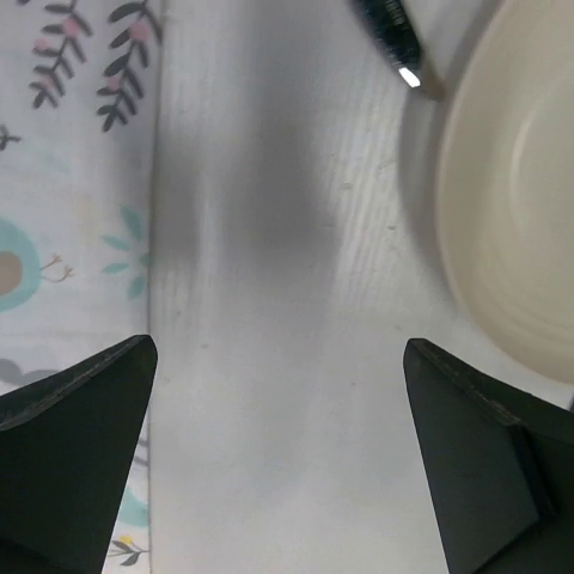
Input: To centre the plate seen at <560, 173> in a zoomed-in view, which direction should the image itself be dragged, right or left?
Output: left
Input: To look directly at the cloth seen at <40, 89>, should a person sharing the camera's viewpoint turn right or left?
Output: left
